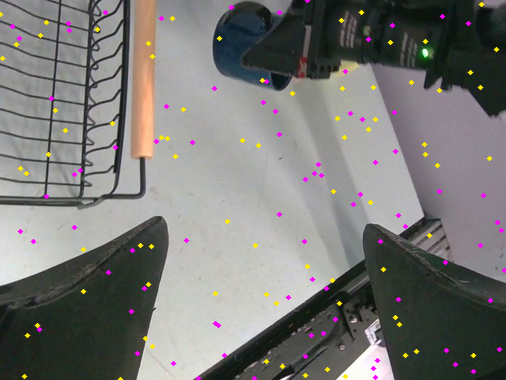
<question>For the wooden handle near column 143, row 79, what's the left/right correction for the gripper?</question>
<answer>left 10.7 cm</answer>
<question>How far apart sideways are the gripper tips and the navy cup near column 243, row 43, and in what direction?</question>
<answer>left 2.6 cm</answer>
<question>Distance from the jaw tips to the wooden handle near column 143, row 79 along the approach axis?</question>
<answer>around 18.4 cm</answer>
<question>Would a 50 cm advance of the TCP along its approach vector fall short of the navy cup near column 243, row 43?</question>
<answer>nope</answer>
